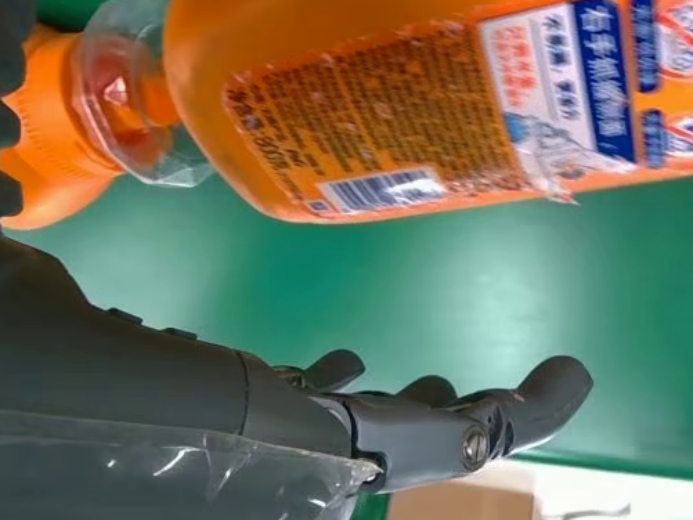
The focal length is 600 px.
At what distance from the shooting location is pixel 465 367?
41.5 centimetres

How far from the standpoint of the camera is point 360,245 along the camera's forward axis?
1.028 feet

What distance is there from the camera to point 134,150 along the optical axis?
8.24 inches

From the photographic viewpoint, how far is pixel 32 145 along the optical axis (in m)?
0.214

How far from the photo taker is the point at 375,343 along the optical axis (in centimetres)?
41.8

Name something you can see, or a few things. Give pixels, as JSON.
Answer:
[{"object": "labelled bottle", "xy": [563, 82]}]

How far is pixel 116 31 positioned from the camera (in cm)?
19.9

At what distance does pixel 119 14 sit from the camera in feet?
0.651
